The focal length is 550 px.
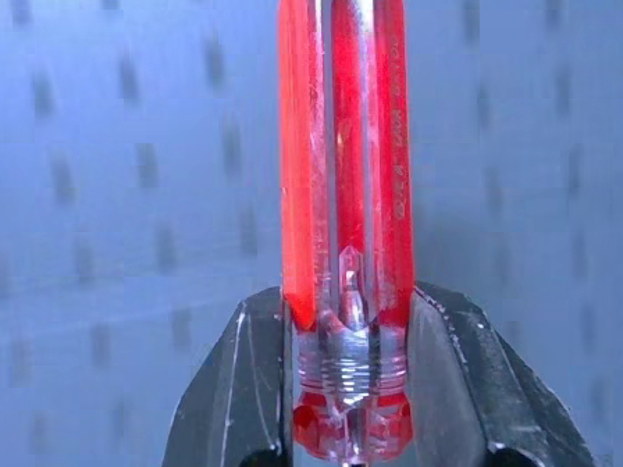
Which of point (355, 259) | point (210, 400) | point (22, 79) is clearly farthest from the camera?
point (22, 79)

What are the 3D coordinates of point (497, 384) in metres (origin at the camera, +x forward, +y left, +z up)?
(0.070, -0.024, -0.019)

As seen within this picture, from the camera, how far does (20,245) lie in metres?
0.154

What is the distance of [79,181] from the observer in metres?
0.154

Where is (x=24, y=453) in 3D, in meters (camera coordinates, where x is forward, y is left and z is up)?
(0.153, 0.083, -0.064)

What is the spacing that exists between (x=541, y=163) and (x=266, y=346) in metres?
0.118

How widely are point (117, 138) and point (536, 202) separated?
0.122m

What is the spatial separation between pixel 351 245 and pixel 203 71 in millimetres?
84

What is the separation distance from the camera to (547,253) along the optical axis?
0.163m

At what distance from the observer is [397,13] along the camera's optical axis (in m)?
0.100

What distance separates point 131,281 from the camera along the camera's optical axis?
0.156 metres

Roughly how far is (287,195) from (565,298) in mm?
105

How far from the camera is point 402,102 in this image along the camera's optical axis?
0.326 ft

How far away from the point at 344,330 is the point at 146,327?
8.2 centimetres

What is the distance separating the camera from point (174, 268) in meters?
0.156

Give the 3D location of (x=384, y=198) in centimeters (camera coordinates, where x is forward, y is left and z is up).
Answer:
(9.6, -1.3, 0.6)

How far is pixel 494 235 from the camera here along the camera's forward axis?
16.3 cm

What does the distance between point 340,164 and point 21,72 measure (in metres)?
0.108

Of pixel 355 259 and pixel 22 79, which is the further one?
pixel 22 79

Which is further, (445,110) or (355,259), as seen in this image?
(445,110)

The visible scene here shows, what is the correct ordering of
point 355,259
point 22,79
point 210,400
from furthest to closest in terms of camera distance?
point 22,79 > point 355,259 > point 210,400

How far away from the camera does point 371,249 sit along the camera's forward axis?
0.313 feet
